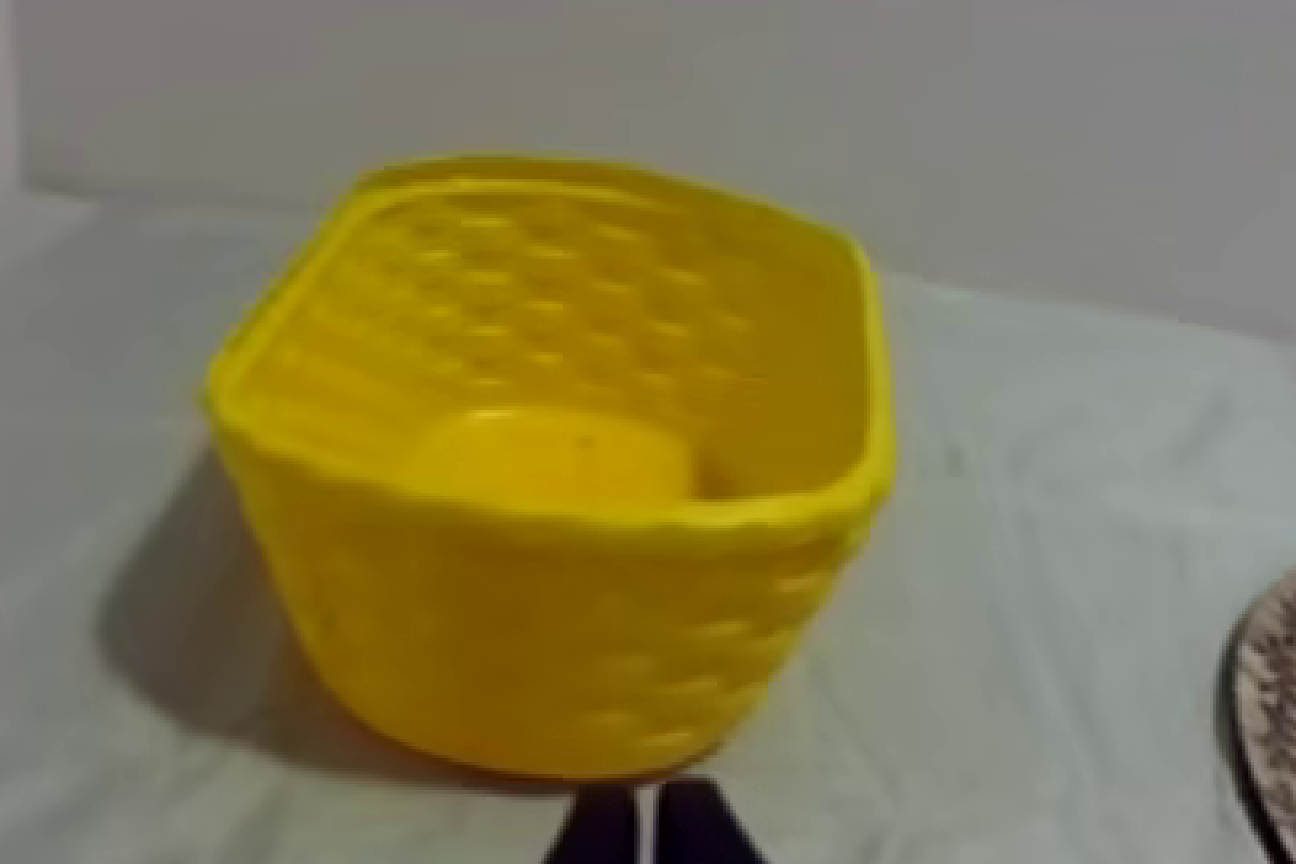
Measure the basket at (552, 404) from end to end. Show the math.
Physical size ≈ 18.2 cm
Edge pixels: (214, 374), (853, 549)
Apparent size = √((853 − 214)² + (549 − 374)²) = 663 px
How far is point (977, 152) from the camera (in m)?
0.648
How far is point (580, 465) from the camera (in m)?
0.506
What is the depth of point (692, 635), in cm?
32.6
